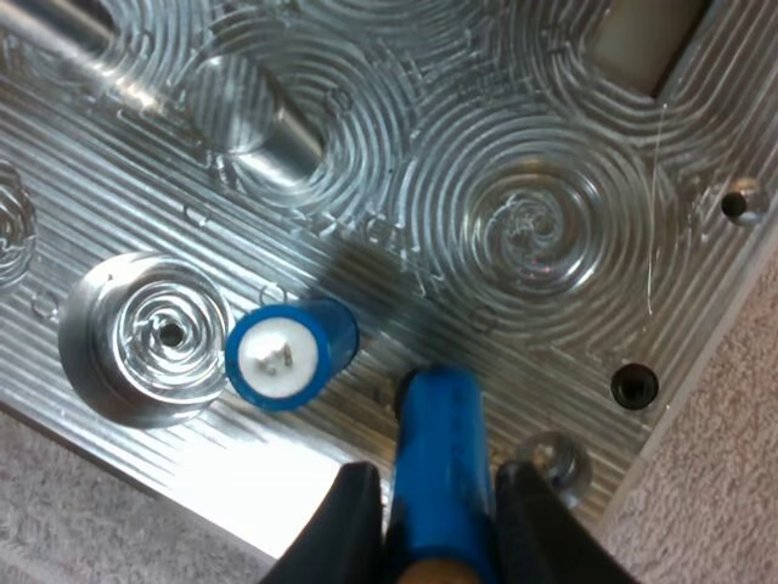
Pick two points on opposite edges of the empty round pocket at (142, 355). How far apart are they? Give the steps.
Actual span ~ 4.1 cm
Opposite edges: (142, 253), (142, 428)
Span in the image = 428 - 253 = 175 px
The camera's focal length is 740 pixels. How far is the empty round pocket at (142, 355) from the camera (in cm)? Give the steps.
Distance from the camera = focal length * actual span / span in the image = 740 * 4.1 / 175 = 17.3 cm
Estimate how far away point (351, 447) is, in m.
0.171
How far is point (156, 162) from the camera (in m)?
0.170
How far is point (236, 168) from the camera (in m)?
0.169
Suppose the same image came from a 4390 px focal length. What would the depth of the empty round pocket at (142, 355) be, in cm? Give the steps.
Distance from the camera = focal length * actual span / span in the image = 4390 * 4.1 / 175 = 102.9 cm
